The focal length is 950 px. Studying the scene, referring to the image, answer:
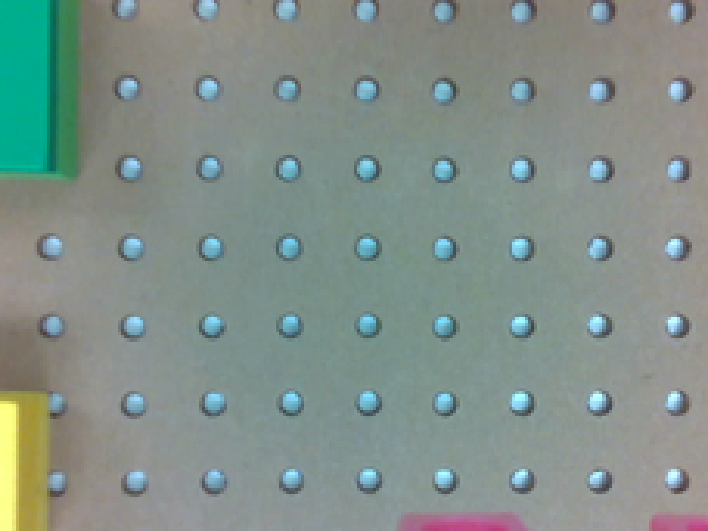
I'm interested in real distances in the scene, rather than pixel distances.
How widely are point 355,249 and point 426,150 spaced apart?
0.130 feet

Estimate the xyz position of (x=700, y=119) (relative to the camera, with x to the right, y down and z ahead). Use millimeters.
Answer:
(112, -47, 310)

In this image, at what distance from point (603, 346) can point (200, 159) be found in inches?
5.68

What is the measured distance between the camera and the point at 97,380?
31.0 cm

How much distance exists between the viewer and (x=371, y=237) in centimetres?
31.0

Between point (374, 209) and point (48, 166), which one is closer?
point (48, 166)

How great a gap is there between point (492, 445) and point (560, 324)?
0.150 feet

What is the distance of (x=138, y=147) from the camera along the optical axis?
1.016 ft

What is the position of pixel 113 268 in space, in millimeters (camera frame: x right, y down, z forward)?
(-77, 1, 310)

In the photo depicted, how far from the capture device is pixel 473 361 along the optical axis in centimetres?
30.9

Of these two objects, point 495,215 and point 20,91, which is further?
point 495,215

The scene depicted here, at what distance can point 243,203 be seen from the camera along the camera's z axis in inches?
12.18

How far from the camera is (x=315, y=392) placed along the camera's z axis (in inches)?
12.18

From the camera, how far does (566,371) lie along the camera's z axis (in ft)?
1.014

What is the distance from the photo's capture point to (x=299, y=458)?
1.015ft

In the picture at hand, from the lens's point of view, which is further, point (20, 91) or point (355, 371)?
point (355, 371)

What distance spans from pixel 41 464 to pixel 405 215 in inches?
5.49

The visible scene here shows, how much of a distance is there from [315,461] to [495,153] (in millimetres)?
116

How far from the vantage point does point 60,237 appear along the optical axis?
12.20 inches

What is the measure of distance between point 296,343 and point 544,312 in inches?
3.22

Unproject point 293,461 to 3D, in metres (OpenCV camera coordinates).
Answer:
(-0.020, 0.064, 0.309)
